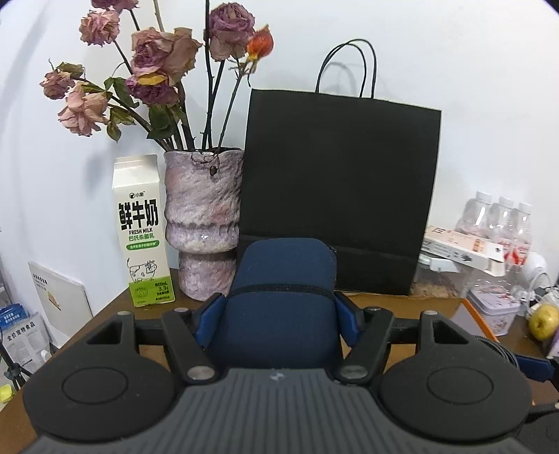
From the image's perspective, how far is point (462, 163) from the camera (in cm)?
37.0

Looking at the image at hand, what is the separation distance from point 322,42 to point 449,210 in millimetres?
374

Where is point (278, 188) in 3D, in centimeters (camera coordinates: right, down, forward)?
(0.2, -5.8, 33.5)

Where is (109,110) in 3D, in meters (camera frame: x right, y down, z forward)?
(-0.230, -0.168, 0.274)

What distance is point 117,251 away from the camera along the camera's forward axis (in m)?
0.566

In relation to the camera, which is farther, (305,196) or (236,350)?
(305,196)

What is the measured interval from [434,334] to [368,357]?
39 mm

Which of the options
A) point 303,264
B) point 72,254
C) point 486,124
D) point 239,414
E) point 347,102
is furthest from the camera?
point 72,254

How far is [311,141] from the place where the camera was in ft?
1.020

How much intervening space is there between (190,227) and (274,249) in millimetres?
229

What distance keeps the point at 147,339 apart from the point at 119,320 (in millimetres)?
14

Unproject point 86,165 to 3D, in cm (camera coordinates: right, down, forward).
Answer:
(-47.6, -16.9, 50.8)

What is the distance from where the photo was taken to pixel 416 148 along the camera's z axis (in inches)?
10.97

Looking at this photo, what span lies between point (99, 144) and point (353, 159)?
55.8 cm

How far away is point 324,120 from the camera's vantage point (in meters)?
0.301

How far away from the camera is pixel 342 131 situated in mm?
299

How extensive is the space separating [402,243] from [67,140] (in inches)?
31.32

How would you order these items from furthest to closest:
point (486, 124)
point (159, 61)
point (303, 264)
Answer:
point (486, 124) → point (159, 61) → point (303, 264)

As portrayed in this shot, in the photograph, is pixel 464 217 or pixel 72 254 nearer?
pixel 464 217

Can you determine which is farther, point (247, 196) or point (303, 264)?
point (247, 196)

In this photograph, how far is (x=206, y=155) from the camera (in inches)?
12.70

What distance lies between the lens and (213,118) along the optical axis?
42.2 centimetres

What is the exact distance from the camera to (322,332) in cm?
11.2
